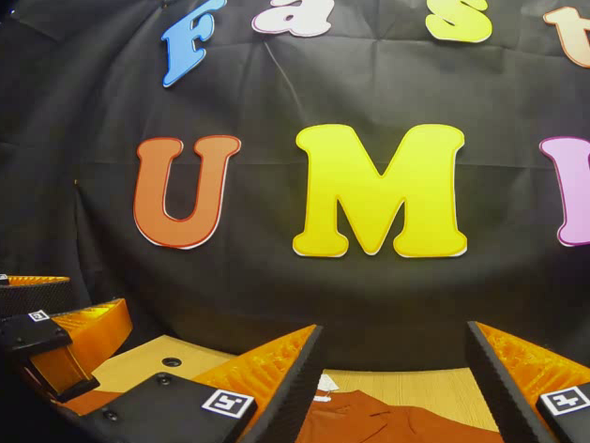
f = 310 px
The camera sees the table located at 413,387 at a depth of 540 mm.
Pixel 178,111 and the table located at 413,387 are 952 mm apart.
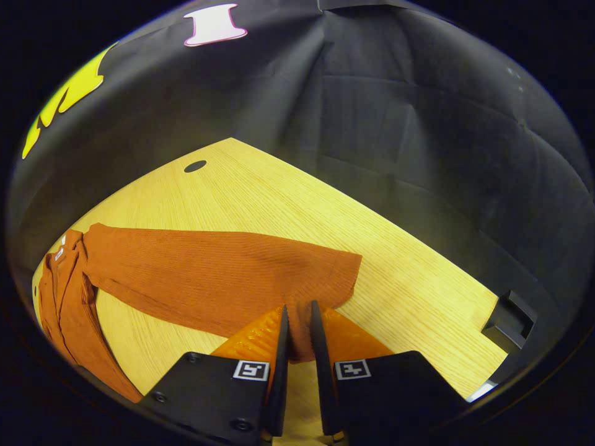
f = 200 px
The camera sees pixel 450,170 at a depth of 439 mm.
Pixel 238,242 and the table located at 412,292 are 173 mm apart.
